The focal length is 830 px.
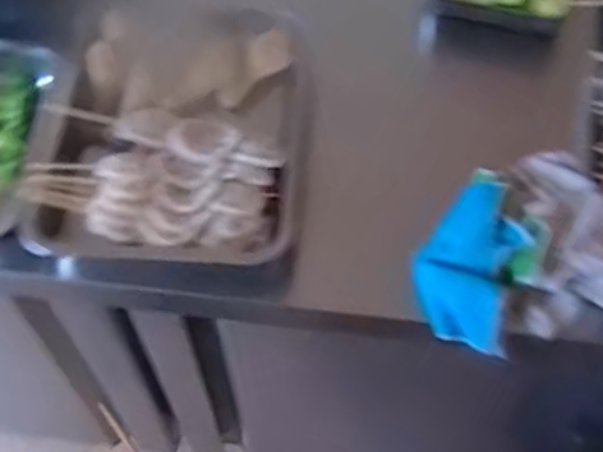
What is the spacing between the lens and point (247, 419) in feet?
4.771

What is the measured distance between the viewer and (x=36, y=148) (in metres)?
0.891

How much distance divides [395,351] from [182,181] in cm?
69.4

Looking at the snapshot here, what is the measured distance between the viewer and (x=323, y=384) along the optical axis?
1460 millimetres

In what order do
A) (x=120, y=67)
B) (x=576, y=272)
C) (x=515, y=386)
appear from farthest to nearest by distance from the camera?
(x=515, y=386)
(x=120, y=67)
(x=576, y=272)

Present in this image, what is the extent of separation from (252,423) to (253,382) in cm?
7.4

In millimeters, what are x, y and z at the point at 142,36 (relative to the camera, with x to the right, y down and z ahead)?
(-183, -220, 999)

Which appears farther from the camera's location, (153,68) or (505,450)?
(505,450)

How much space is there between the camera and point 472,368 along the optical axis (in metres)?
1.419

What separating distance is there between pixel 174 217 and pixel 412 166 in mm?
469

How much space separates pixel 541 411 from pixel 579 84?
56.5cm

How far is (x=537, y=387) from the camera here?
1360 millimetres

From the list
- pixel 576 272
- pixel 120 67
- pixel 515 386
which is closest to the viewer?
pixel 576 272

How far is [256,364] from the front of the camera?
1.440m

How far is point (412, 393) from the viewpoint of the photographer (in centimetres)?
144.9

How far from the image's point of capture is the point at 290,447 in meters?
1.466

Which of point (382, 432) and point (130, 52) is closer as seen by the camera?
point (130, 52)

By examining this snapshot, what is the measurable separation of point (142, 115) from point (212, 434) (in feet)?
2.293

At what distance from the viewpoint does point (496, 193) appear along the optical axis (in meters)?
0.859

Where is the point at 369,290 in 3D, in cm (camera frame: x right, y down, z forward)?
(10.1, 9.5, 120.8)

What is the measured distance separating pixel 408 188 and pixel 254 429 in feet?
1.750

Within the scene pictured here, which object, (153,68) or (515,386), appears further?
(515,386)

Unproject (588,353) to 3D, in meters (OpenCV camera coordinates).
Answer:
(0.461, 0.204, 1.298)
